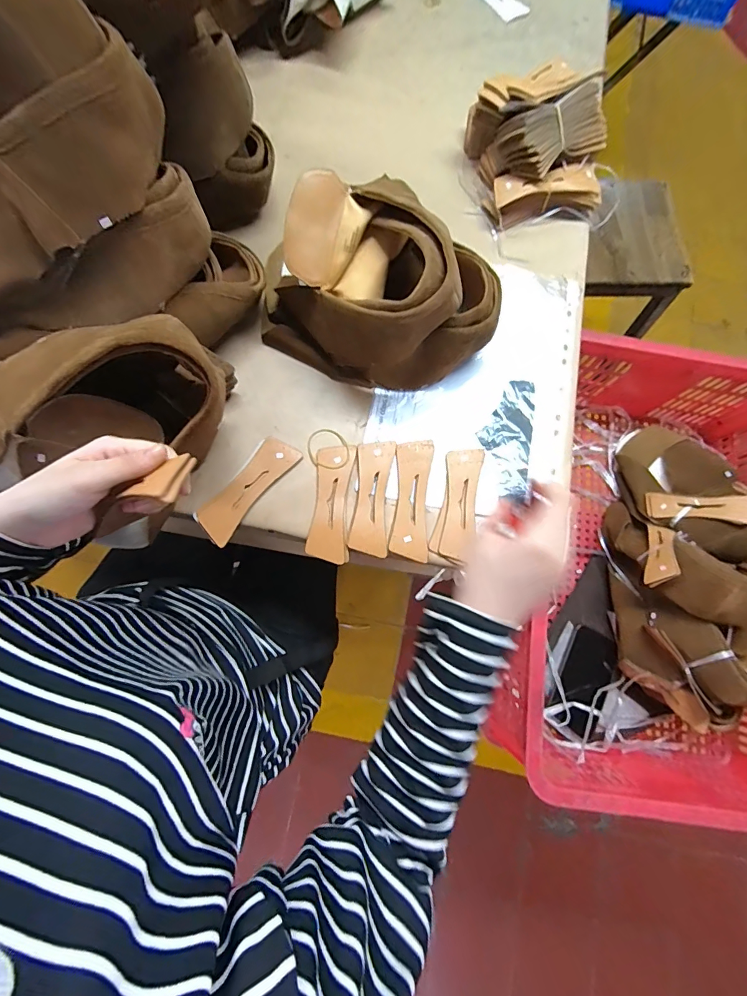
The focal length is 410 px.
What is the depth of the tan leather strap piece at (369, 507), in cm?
45.5
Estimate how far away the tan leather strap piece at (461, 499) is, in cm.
45.5
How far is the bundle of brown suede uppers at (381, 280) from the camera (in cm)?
44.1
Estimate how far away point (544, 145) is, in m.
0.476
